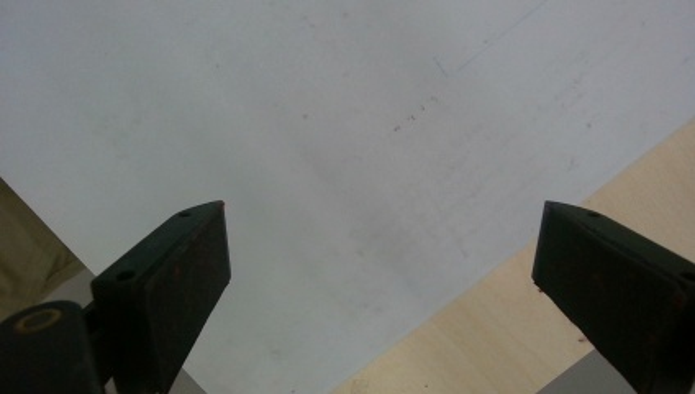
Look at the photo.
**Question:** Depth to point x=264, y=296, please. Reply in plain English.
**Answer:** About 9.2 in.

**Question:** distance from camera to point x=172, y=197? Reply in plain English.
**Answer:** Maybe 8.7 in.

**Question:** Tell me how far into the scene point x=354, y=74 sits, measured from the camera. Reply in plain English.
**Answer:** That's 8.6 in.

**Question:** i need the depth for point x=651, y=197
Reply in plain English.
**Answer:** It's roughly 10.3 in from the lens.

**Question:** please estimate depth for point x=286, y=155
Reply in plain English.
**Answer:** I'd estimate 8.7 in.

